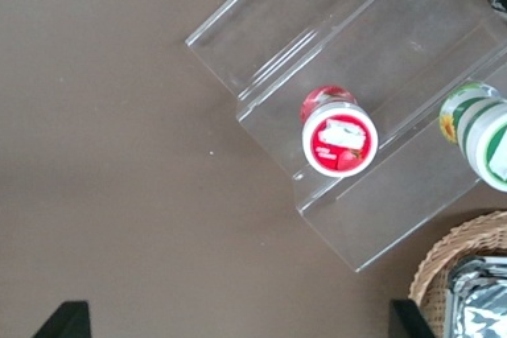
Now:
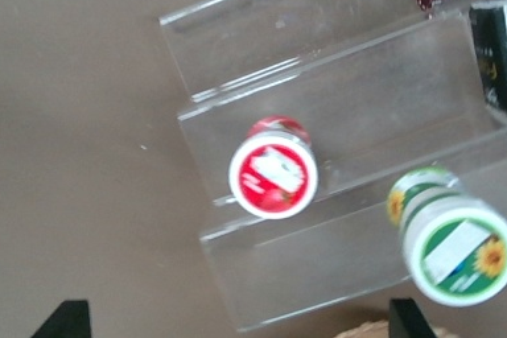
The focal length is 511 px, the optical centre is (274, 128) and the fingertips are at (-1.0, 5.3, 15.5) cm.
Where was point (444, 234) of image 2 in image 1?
[498, 140]
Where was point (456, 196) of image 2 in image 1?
[497, 104]
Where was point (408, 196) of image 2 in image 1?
[456, 116]
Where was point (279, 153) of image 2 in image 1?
[338, 122]
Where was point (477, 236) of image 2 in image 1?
out of view
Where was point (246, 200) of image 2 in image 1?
[324, 168]
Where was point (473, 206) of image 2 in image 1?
out of view
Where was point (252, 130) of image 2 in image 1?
[305, 108]
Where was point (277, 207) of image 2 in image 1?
[352, 165]
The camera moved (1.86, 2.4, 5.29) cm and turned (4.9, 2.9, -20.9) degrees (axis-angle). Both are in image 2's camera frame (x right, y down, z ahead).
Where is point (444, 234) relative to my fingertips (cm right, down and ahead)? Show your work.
Match in image 1: (498, 140)
Lens distortion: small
Without the rotation = (498, 140) rotated by (-4.9, -2.9, 20.9) degrees = (444, 256)
Disparity in y = 256 - 234 = 22 px
Pixels from centre = 256 - 128 = 128 px
Depth = (focal length * move down - pixels from centre * move ahead) / disparity = (511 * 2.4 - 128 * 5.29) / 22 = (1226.4 - 677.12) / 22 = 549.28 / 22 = 25.0 cm
Right of the camera = (x - centre x) * depth / focal length = (444 - 274) * 25.0 / 511 = 8.3 cm
Down from the camera = (y - centre y) * depth / focal length = (234 - 128) * 25.0 / 511 = 5.2 cm
Offset = (right, down, depth) - fingertips = (8.3, 5.2, 25.0) - (-1.0, 5.3, 15.5) = (9.3, -0.1, 9.5) cm
Between the fingers? no
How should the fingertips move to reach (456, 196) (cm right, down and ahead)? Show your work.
Match in image 1: (497, 104)
Lens distortion: small
Without the rotation = (497, 104) rotated by (-4.9, -2.9, 20.9) degrees = (455, 222)
Disparity in y = 222 - 196 = 26 px
Pixels from centre = 222 - 128 = 94 px
Depth = (focal length * move down - pixels from centre * move ahead) / disparity = (511 * 2.4 - 94 * 5.29) / 26 = (1226.4 - 497.26) / 26 = 729.14 / 26 = 28.0 cm
Right of the camera = (x - centre x) * depth / focal length = (456 - 274) * 28.0 / 511 = 10.0 cm
Down from the camera = (y - centre y) * depth / focal length = (196 - 128) * 28.0 / 511 = 3.7 cm
Offset = (right, down, depth) - fingertips = (10.0, 3.7, 28.0) - (-1.0, 5.3, 15.5) = (11.0, -1.6, 12.5) cm
Between the fingers? no
